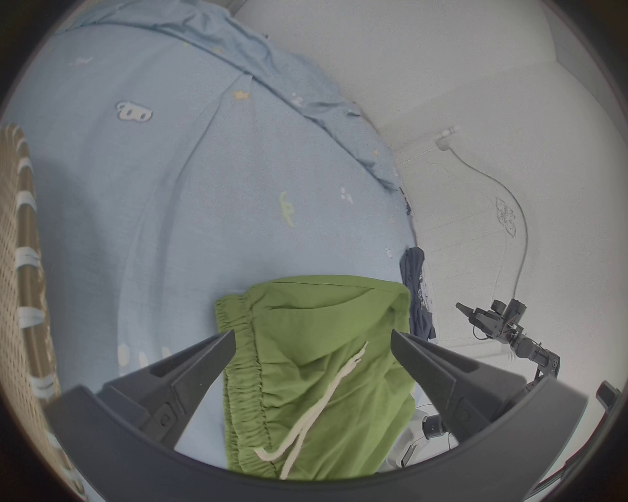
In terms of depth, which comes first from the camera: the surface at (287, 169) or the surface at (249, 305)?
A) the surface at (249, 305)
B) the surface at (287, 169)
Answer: A
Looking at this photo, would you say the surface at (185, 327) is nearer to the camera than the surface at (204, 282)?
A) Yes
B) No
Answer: A
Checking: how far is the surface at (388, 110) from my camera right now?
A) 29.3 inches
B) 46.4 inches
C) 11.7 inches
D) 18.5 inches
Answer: B
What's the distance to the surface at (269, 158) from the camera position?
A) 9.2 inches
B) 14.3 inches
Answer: A
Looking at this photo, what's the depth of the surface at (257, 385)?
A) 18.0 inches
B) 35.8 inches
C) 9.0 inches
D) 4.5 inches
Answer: D
